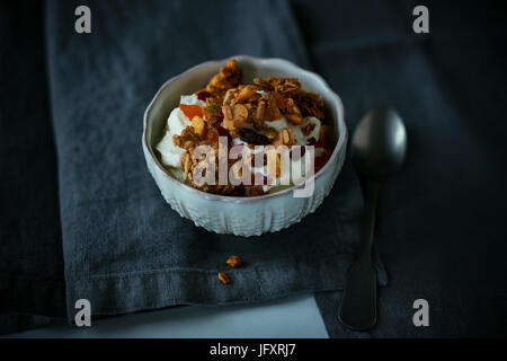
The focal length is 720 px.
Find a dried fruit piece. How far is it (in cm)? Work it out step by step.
Position in the image: (252, 137)
Edges: (238, 131), (270, 142)
Size in the image = √((270 − 238)² + (142 − 131)²) = 34 px
Real size ≈ 1.9 cm
Distance = focal length × real size ÷ size in the image = 720 × 1.9 ÷ 34 = 40.2 cm
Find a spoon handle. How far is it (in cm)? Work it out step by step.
Position in the image: (362, 272)
Edges: (356, 329), (373, 182)
Size in the image = √((373 − 356)² + (329 − 182)²) = 148 px
Real size ≈ 8.6 cm
Distance = focal length × real size ÷ size in the image = 720 × 8.6 ÷ 148 = 41.8 cm
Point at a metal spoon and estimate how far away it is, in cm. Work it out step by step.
Position in the image: (372, 172)
Edges: (356, 329), (383, 106)
Size in the image = √((383 − 356)² + (329 − 106)²) = 225 px
Real size ≈ 14.7 cm
Distance = focal length × real size ÷ size in the image = 720 × 14.7 ÷ 225 = 47.0 cm
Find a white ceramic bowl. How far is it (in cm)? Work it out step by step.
Position in the image: (241, 207)
Edges: (142, 141), (340, 168)
Size in the image = √((340 − 142)² + (168 − 141)²) = 200 px
Real size ≈ 11.5 cm
Distance = focal length × real size ÷ size in the image = 720 × 11.5 ÷ 200 = 41.4 cm
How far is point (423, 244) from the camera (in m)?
0.45
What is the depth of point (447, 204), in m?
0.47
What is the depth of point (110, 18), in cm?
55.1
